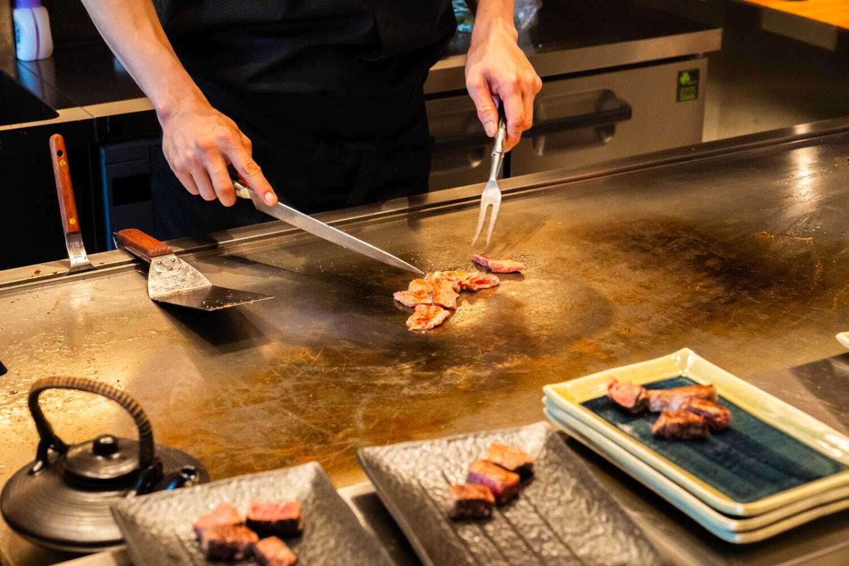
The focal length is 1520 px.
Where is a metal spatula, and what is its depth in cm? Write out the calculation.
Location: (179, 276)
Opposite edges: (115, 239), (269, 297)
Apparent size = √((269 - 115)² + (297 - 239)²) = 165 px
Actual size ≈ 18.2 cm
Depth = focal length × actual size / apparent size = 1520 × 18.2 / 165 = 167.7 cm
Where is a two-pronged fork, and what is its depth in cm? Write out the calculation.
Location: (492, 183)
Opposite edges: (487, 245), (502, 104)
Apparent size = √((502 - 487)² + (245 - 104)²) = 142 px
Actual size ≈ 16.7 cm
Depth = focal length × actual size / apparent size = 1520 × 16.7 / 142 = 178.8 cm
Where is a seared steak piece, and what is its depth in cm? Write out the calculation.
Location: (679, 397)
Opposite edges: (648, 402), (716, 390)
Apparent size = √((716 - 648)² + (402 - 390)²) = 69 px
Actual size ≈ 6.2 cm
Depth = focal length × actual size / apparent size = 1520 × 6.2 / 69 = 136.6 cm
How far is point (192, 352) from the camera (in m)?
1.563
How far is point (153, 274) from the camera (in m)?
1.675
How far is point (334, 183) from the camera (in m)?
2.032
